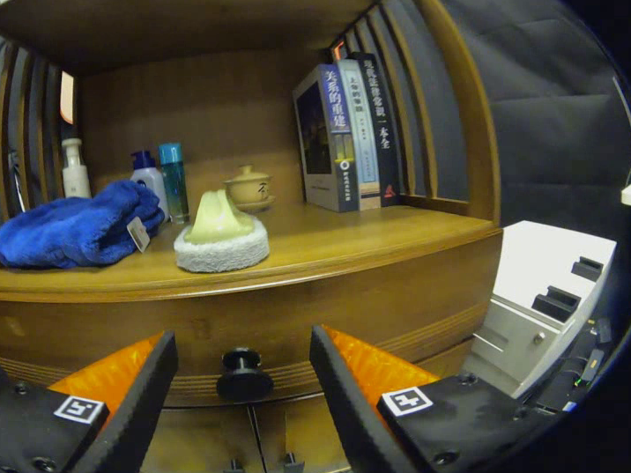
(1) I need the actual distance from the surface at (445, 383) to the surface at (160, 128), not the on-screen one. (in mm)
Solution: approximately 592 mm
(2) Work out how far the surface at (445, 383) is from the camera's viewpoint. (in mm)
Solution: approximately 82 mm
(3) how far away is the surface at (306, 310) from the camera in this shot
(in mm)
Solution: approximately 219 mm
